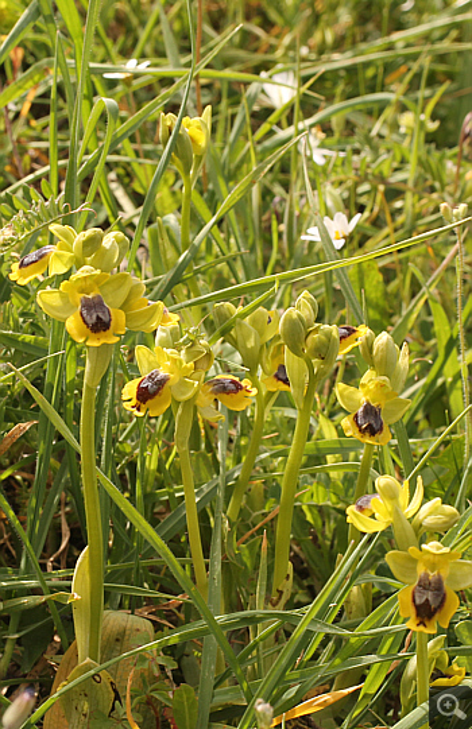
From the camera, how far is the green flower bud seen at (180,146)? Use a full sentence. The distance from the camera to the green flower bud seen at (180,146) is 12.2 inches.
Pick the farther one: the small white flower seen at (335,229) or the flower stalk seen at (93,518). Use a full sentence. Of the small white flower seen at (335,229) and the flower stalk seen at (93,518), the one farther from the camera is the small white flower.
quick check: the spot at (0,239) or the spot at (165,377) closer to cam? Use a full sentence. Of the spot at (0,239) and the spot at (165,377), the one in front from the camera's view is the spot at (165,377).
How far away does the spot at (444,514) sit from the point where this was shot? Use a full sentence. The picture puts the spot at (444,514) at a depth of 8.8 inches.
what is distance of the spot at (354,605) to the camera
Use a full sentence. The estimated depth of the spot at (354,605) from the camera is 10.8 inches.
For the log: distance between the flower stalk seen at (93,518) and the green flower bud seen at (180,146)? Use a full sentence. Taking depth into account, the flower stalk seen at (93,518) and the green flower bud seen at (180,146) are 4.5 inches apart.
